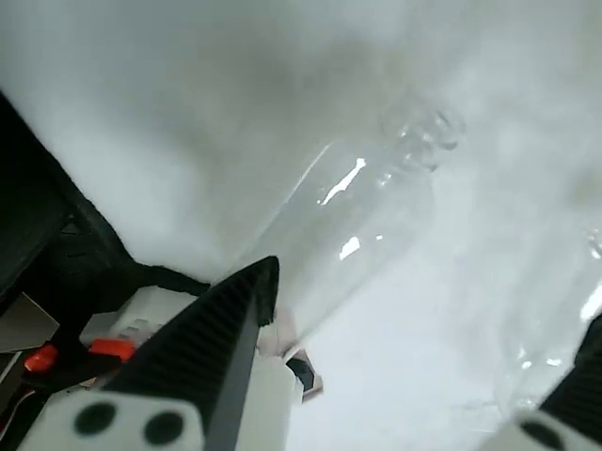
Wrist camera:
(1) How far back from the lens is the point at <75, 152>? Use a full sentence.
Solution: The camera's distance to the point at <75, 152> comes out to 14.6 centimeters.
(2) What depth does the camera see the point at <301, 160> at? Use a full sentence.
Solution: The point at <301, 160> appears at a camera distance of 13.9 centimeters.
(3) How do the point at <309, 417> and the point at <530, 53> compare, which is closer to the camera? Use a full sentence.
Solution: Between the point at <309, 417> and the point at <530, 53>, the one closer to the camera is the point at <530, 53>.
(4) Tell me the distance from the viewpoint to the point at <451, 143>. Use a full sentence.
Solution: From the lens, the point at <451, 143> is about 13.0 centimeters away.
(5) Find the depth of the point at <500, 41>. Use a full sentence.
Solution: The point at <500, 41> lies at roughly 11.1 centimeters from the camera.
